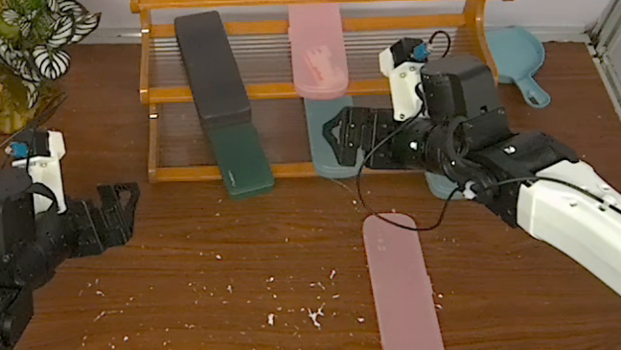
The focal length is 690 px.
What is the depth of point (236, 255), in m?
0.967
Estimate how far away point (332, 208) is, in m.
1.014
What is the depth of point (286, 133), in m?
1.053
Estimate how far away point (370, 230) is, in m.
0.978
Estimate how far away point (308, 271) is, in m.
0.955
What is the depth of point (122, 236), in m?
0.747
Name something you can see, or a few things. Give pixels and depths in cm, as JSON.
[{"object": "black pencil case", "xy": [221, 95], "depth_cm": 94.2}, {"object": "dark green pencil case", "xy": [244, 165], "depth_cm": 103.0}]
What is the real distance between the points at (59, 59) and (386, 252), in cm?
50.9
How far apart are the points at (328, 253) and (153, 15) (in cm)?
42.3
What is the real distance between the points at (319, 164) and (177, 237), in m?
0.231
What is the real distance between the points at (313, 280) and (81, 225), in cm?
35.5
